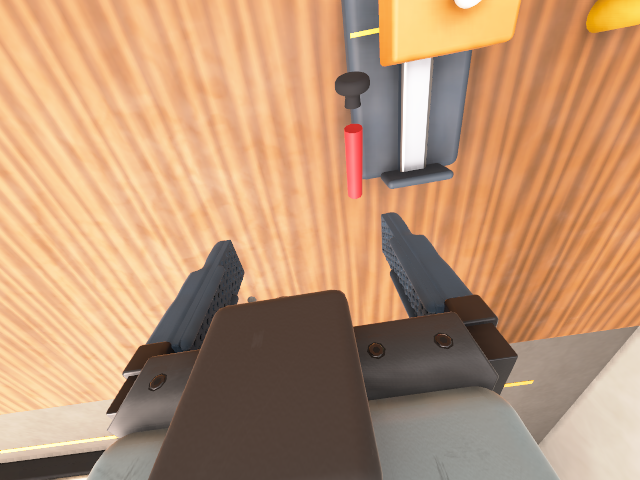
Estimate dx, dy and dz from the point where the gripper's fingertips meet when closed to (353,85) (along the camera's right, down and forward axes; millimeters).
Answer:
(31, -112, 12)

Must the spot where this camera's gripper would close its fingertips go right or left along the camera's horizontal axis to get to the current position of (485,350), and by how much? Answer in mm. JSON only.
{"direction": "right", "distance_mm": 55}

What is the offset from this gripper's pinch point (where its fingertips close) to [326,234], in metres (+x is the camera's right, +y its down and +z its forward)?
(0.017, -0.011, 0.204)

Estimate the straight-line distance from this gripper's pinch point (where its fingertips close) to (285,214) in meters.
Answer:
0.192

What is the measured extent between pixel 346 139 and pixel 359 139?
0.037 feet

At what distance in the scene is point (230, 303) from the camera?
136 mm

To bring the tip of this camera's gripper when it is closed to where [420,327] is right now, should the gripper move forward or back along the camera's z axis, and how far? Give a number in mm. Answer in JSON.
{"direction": "back", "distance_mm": 90}

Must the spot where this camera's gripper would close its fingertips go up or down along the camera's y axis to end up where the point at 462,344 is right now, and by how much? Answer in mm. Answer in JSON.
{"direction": "down", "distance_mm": 24}

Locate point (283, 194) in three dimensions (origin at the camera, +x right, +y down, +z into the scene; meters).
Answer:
(-0.049, -0.061, 0.325)

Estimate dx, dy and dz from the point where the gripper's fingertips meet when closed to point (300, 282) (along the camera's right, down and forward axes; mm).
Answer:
(-26, 69, 252)

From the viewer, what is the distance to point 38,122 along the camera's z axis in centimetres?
26.7

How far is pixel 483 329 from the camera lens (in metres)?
0.075

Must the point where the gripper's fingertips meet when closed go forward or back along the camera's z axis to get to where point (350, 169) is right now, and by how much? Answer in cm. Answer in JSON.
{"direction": "forward", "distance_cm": 7.4}

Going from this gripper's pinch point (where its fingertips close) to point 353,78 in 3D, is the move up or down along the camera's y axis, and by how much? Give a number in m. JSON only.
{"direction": "up", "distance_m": 0.120}

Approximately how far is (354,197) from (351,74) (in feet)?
0.370

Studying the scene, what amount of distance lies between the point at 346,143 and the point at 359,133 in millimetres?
15

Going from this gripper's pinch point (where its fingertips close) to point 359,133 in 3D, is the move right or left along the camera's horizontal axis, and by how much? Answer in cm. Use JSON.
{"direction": "right", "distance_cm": 4.1}

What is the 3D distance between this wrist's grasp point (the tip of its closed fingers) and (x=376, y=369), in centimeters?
10.4

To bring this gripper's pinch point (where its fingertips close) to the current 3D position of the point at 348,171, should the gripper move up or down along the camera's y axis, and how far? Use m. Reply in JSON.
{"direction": "up", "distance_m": 0.070}

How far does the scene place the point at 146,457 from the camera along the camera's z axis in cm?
5.2
